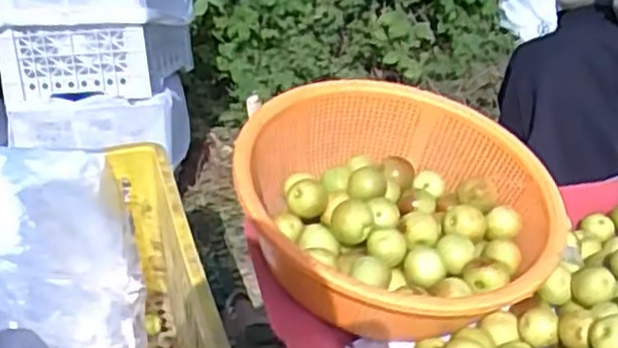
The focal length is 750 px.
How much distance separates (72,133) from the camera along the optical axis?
4.533 ft

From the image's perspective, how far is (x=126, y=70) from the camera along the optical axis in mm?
1377

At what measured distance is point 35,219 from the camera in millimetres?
960

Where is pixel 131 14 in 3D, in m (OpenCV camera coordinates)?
(-0.329, -0.295, 1.383)

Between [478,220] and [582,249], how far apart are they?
4.61 inches

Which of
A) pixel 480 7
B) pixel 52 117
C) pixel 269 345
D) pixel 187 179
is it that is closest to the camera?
pixel 269 345

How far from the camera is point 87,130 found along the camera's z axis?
1.382m

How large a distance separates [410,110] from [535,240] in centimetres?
18.3

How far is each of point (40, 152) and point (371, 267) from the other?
604 millimetres

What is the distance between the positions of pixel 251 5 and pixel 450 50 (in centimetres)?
57.5

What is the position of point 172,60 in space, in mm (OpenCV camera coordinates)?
(-299, -249, 1642)

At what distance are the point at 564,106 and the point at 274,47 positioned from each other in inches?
48.49

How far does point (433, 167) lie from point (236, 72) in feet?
4.693

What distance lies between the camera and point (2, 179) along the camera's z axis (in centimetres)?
96.3

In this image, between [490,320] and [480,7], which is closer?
[490,320]

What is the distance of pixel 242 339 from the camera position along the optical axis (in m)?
1.140

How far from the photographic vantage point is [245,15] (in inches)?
79.57

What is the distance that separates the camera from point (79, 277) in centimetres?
103.9

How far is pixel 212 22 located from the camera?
2048mm

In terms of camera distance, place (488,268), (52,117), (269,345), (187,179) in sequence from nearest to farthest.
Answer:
(488,268) → (269,345) → (52,117) → (187,179)

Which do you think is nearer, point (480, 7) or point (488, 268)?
point (488, 268)

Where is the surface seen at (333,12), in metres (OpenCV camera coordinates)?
(0.067, -0.452, 2.097)

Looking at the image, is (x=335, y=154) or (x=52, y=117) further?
(x=52, y=117)
